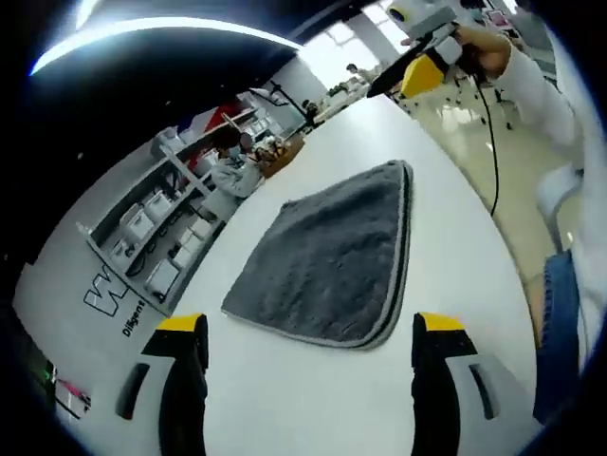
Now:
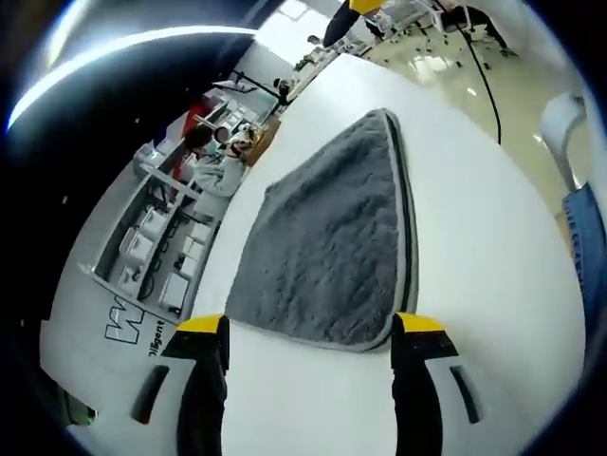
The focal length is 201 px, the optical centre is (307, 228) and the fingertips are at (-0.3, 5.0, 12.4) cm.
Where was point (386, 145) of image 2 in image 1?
[398, 194]
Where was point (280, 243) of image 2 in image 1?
[291, 254]
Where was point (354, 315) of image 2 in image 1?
[349, 318]
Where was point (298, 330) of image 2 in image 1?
[297, 328]
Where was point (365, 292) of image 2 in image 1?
[361, 301]
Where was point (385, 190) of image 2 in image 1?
[390, 230]
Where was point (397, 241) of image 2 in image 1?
[392, 269]
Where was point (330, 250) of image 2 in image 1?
[338, 267]
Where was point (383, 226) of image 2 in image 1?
[383, 256]
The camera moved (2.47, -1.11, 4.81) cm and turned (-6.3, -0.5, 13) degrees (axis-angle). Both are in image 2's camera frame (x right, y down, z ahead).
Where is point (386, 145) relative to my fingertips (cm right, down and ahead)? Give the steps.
In image 1: (398, 194)
Lens distortion: too large to triangulate
Depth: about 20.8 cm
Right of the camera: about 9.3 cm
Down from the camera: about -9.6 cm
From the fingertips = (right, down, depth) - fingertips = (9.3, -9.6, 20.8) - (-0.3, 5.0, 12.4) = (9.6, -14.6, 8.4) cm
If I closed now, would that point be between the fingertips? no
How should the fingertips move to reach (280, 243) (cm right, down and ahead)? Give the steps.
In image 1: (291, 254)
Lens distortion: small
Without the rotation = (291, 254) rotated by (6.3, 0.5, -13) degrees = (297, 235)
Parallax in x = 297 - 280 = 17 px
Pixels from centre = 297 - 307 = -10 px
Depth = (focal length * move right - pixels from centre * move ahead) / parallax = (201 * 2.47 - (-10) * 4.81) / 17 = (496.47 - (-48.1)) / 17 = 544.57 / 17 = 32.0 cm
Right of the camera = (x - centre x) * depth / focal length = (280 - 307) * 32.0 / 201 = -4.3 cm
Down from the camera = (y - centre y) * depth / focal length = (243 - 228) * 32.0 / 201 = 2.4 cm
From the fingertips = (right, down, depth) - fingertips = (-4.3, 2.4, 32.0) - (-0.3, 5.0, 12.4) = (-4.0, -2.6, 19.6) cm
If I closed now, would that point be between the fingertips? no
